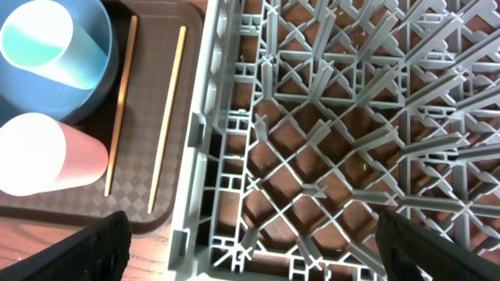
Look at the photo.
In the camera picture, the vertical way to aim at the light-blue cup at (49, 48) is up.
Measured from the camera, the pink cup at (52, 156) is 22.8 cm away.
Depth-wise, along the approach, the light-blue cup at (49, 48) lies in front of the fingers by 22.6 cm.
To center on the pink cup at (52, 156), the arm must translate left.
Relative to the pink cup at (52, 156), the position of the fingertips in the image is lower.
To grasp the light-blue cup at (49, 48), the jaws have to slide left.
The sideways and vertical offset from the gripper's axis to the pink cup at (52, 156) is 17.8 cm left and 3.8 cm down.
